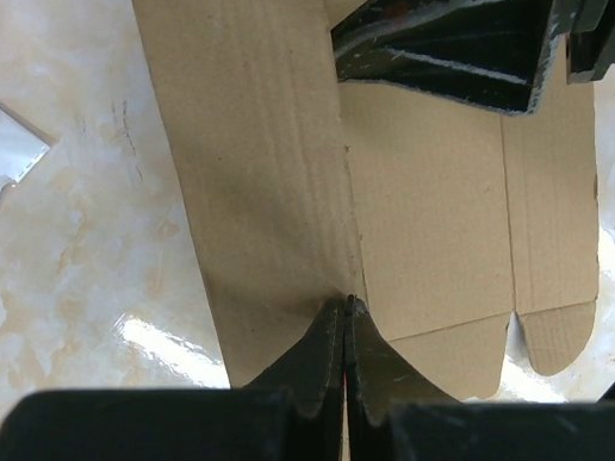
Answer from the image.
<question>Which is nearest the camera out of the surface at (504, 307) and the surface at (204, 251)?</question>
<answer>surface at (204, 251)</answer>
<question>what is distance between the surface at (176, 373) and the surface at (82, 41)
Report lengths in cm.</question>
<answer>16.0</answer>
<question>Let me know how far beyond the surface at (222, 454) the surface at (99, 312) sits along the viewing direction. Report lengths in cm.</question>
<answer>20.0</answer>
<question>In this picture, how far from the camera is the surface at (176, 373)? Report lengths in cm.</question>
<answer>24.2</answer>
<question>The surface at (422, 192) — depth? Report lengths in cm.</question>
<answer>23.2</answer>
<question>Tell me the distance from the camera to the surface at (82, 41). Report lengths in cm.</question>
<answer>20.7</answer>
